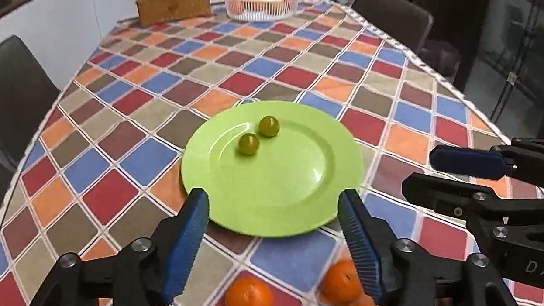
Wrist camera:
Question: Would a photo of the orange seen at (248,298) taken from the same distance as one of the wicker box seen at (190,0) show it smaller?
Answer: yes

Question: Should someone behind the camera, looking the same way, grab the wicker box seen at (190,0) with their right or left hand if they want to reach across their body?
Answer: right

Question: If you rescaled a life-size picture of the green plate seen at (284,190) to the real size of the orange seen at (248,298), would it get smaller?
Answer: yes

